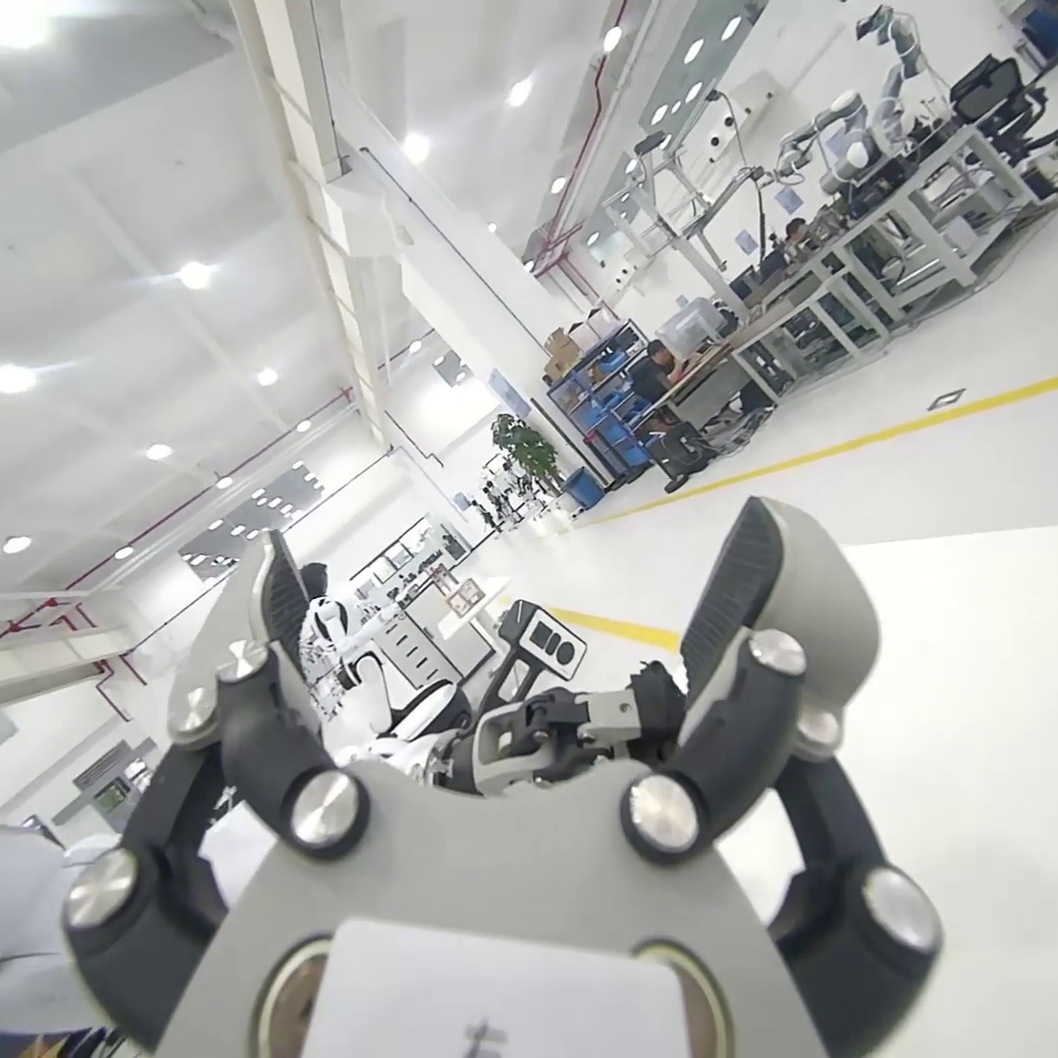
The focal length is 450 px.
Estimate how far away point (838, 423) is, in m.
2.762
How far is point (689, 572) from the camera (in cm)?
252.1
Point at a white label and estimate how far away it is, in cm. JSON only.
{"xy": [398, 990], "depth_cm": 4.2}
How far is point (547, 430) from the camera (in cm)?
530.9
